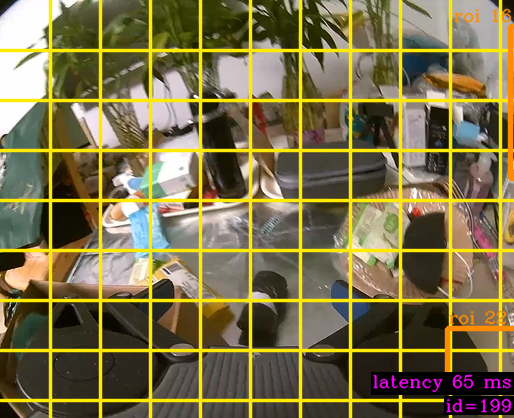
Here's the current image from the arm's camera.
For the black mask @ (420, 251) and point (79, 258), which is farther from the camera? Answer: Point (79, 258) is deeper.
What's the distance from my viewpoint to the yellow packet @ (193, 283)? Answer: Depth: 32.6 centimetres.
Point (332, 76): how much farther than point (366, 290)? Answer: 54.4 centimetres.
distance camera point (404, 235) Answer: Somewhere near 30.8 centimetres.
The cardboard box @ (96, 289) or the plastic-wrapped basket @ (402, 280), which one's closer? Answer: That's the cardboard box.
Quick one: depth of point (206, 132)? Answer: Approximately 40.8 centimetres.
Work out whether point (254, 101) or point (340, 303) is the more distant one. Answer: Point (254, 101), I'd say.
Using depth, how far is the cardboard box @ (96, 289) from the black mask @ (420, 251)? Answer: I'd say 37.9 centimetres.
